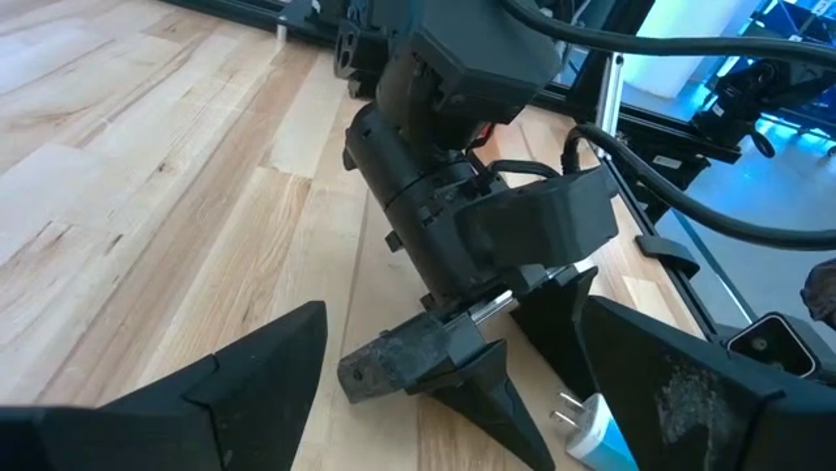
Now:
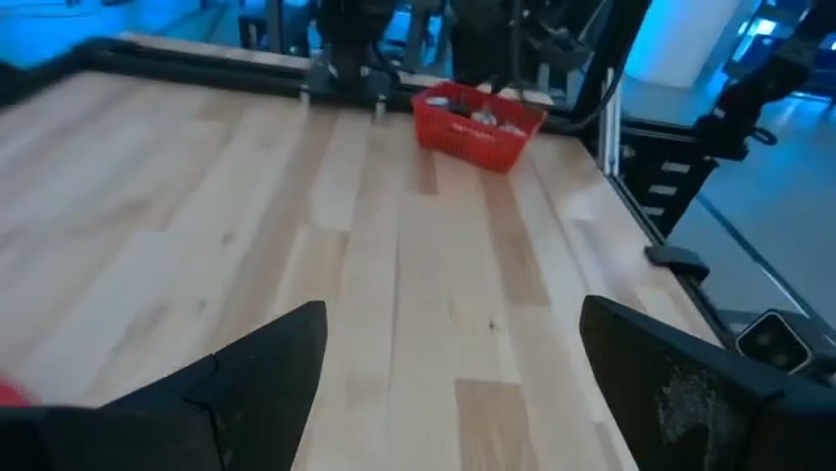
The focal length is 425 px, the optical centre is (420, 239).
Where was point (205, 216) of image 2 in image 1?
[140, 139]
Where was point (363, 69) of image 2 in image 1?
[350, 10]
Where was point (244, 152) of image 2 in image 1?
[201, 77]
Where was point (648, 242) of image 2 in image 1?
[639, 231]
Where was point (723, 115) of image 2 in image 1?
[721, 113]
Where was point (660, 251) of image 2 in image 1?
[651, 242]
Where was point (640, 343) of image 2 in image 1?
on the gripper
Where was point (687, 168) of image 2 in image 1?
[678, 164]
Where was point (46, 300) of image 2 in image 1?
out of view
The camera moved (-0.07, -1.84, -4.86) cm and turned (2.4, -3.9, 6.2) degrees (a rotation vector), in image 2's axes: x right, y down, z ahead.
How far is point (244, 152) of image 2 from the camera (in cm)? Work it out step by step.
Same point in image 1: (201, 77)
Lens distortion: small
Corrected for the turn = (201, 77) rotated by (-2.4, 3.9, -6.2) degrees = (225, 124)
Shift in y = 124 - 152 = -28 px
Pixels from centre = 124 - 239 = -115 px
Depth = (focal length * move down - pixels from centre * move ahead) / shift = (425 * (-1.84) - (-115) * (-4.86)) / (-28) = (-782 - 558.9) / (-28) = -1340.9 / (-28) = 47.9 cm
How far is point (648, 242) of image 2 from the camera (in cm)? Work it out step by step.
Same point in image 1: (639, 231)
Lens distortion: small
Corrected for the turn = (639, 231) rotated by (-2.4, 3.9, -6.2) degrees = (675, 223)
Shift in x = 675 - 648 = 27 px
Pixels from centre = 675 - 420 = 255 px
Depth = (focal length * move right - pixels from centre * move ahead) / shift = (425 * (-0.07) - 255 * (-4.86)) / 27 = (-29.75 - (-1239.3)) / 27 = 1209.55 / 27 = 44.8 cm
